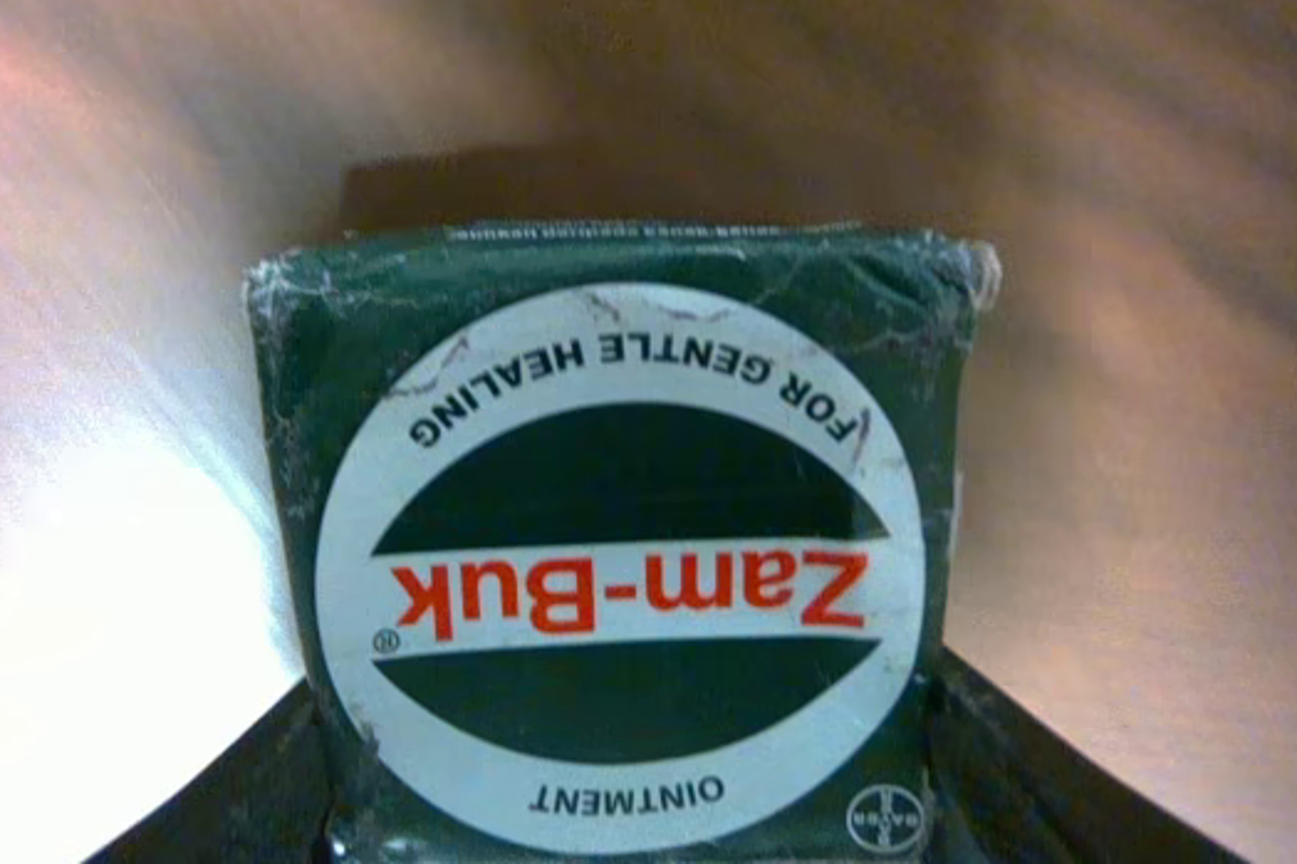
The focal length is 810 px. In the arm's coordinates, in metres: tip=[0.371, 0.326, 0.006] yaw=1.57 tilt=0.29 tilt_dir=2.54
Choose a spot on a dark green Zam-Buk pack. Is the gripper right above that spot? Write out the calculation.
Dark green Zam-Buk pack: pixel (612, 417)
Where the gripper would land: (607, 710)
Error right in the picture ≈ -0.003 m
Error up in the picture ≈ 0.039 m
Picture right, in the arm's axes = (cos(yaw), sin(yaw)) = (cos(1.57), sin(1.57)) = (0.001, 1.000)
Picture up, in the arm's axes = (-sin(yaw), cos(yaw)) = (-1.000, 0.001)
Move = error right * picture right + error up * picture up = -0.003 * (0.001, 1.000) + 0.039 * (-1.000, 0.001) = (-0.039, -0.003) m
New position = tip + move = (0.371, 0.326) + (-0.039, -0.003) = (0.332, 0.323) m
Distance to move = sqrt((-0.039)^2 + (-0.003)^2) = 0.039 m
Lined up (within 0.02 m)? 0.039 >= 0.02, so no
